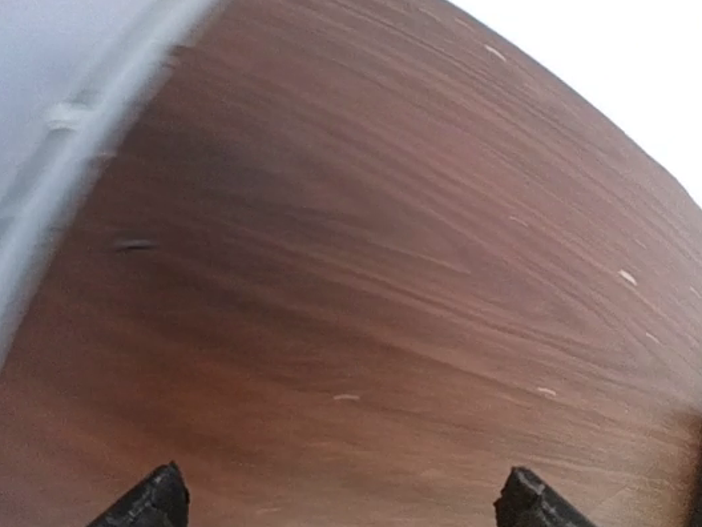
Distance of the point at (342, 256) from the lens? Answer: That's 8.7 in.
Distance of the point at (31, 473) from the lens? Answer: That's 5.3 in.
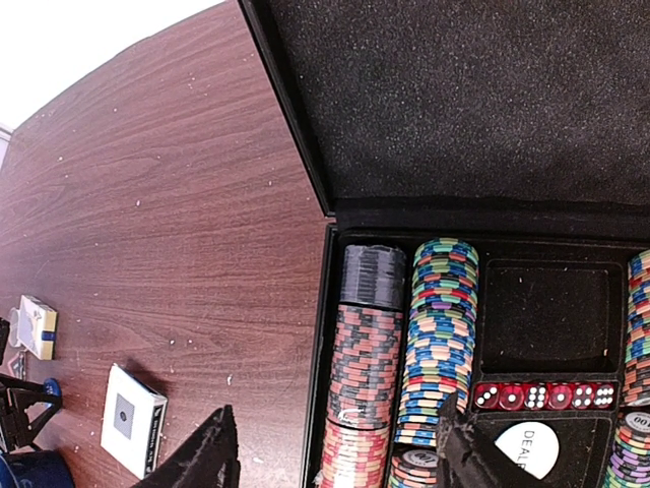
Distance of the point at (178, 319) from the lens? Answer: That's 10.8 in.
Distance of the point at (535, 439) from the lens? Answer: That's 6.5 in.
